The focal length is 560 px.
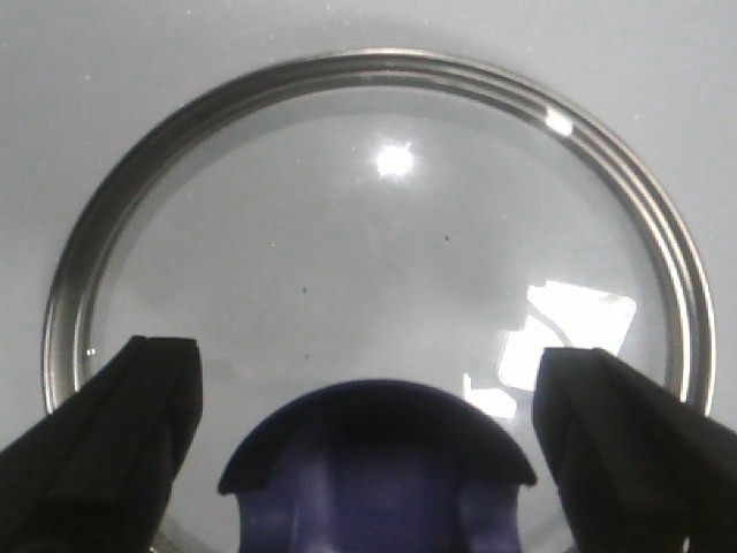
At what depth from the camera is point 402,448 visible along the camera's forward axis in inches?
3.85

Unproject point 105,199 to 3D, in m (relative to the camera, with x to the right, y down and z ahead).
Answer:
(-0.068, -0.013, 0.147)

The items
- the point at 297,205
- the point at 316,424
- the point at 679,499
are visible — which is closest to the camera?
the point at 679,499

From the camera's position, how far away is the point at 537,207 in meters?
0.149

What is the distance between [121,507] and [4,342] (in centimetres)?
10.8

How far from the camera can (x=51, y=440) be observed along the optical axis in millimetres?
79

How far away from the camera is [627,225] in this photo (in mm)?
150

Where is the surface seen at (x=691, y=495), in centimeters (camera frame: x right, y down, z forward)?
(4.2, 3.2, 7.4)

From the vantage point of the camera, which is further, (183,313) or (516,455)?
(183,313)

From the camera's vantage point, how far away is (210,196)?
0.148m

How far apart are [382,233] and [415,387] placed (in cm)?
6.2

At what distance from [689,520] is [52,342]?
0.152m

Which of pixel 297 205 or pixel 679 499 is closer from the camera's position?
pixel 679 499

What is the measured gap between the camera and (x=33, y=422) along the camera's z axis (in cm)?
16.2

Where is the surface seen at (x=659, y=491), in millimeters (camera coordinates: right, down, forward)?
(38, 32, 75)

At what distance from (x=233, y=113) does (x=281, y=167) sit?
1.8 cm

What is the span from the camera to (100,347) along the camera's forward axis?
0.519ft

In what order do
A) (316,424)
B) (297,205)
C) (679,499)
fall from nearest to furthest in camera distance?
(679,499), (316,424), (297,205)

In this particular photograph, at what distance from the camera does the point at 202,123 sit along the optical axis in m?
0.143

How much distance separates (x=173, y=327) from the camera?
0.157m

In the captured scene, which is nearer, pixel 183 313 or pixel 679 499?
pixel 679 499

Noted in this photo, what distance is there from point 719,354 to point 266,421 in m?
0.129

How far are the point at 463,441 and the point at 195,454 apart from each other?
0.324 feet
